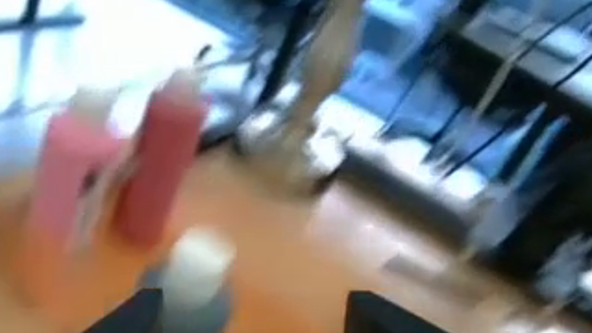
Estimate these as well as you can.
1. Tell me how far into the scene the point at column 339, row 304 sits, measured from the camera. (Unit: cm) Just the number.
56.5
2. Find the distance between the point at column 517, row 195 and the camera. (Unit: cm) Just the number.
76.3
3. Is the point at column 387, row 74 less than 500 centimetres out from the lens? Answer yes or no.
Yes
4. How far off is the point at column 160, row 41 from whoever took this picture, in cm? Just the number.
343.6
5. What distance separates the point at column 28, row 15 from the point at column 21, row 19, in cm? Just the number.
4.3
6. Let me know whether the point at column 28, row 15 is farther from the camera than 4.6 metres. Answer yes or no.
No
